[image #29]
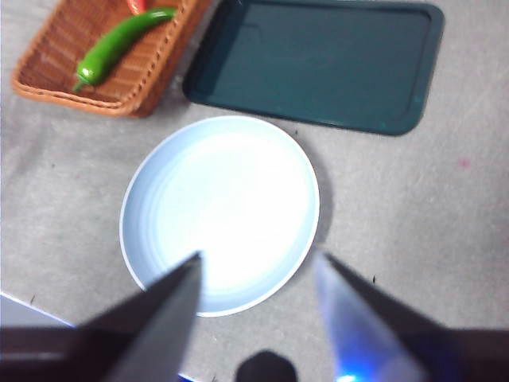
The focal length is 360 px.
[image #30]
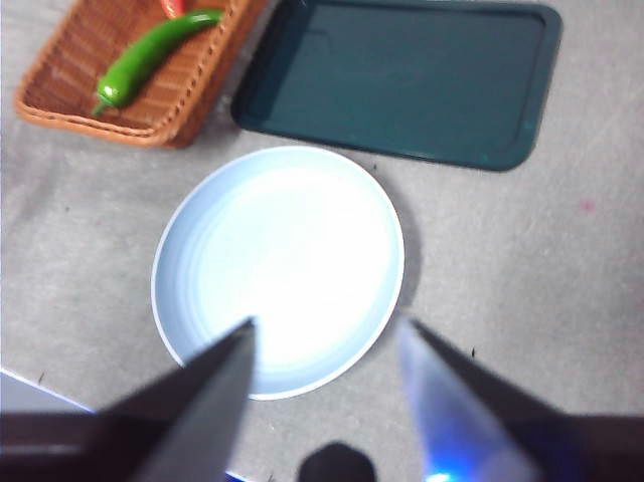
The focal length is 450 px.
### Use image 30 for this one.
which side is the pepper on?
left

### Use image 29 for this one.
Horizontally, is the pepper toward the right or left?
left

